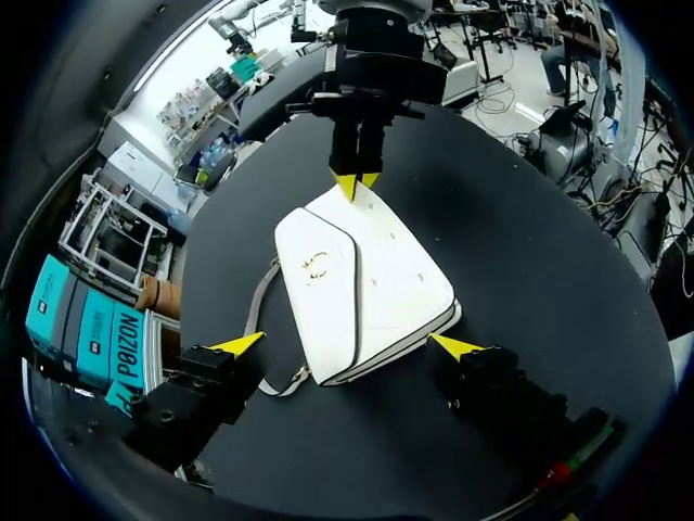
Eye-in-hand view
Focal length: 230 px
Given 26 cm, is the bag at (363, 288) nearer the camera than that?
yes
